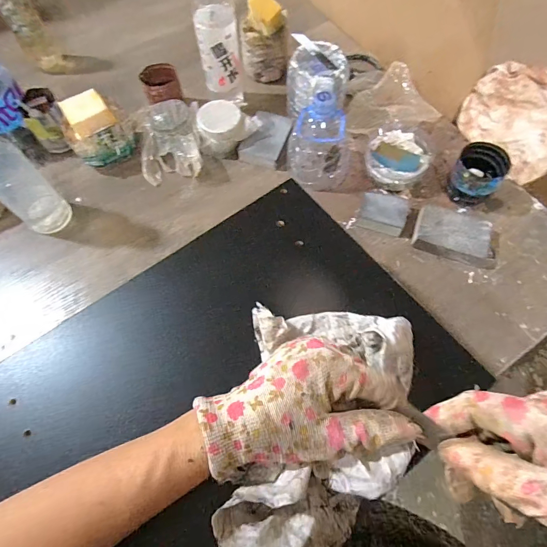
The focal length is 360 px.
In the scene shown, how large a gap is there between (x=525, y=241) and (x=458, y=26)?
0.383 m

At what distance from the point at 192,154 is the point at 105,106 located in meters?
0.154

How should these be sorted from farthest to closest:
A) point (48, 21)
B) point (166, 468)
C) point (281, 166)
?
point (48, 21), point (281, 166), point (166, 468)

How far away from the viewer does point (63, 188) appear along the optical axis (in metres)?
0.622

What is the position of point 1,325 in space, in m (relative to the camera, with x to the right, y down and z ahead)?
(-0.396, 0.076, 0.522)

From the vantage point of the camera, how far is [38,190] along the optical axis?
1.735 ft

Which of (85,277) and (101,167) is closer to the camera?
(85,277)

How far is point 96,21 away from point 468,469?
104.9cm

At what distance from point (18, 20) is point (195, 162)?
0.454m

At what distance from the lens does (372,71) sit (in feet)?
2.278

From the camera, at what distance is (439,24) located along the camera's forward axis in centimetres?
63.0

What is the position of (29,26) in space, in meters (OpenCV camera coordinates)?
(-0.459, -0.465, 0.674)

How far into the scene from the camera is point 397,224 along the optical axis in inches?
21.07

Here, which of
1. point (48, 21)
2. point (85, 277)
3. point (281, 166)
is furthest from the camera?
point (48, 21)

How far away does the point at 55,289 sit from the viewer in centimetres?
53.8

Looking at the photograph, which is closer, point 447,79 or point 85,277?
point 85,277

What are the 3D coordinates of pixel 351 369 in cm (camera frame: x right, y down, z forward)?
(4.9, 6.0, 22.6)

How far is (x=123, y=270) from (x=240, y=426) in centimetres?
40.3

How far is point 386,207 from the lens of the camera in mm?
557

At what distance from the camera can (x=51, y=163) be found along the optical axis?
0.648 meters

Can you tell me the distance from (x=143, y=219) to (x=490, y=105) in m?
0.598

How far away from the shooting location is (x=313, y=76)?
56.7 cm

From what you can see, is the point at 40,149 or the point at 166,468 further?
the point at 40,149
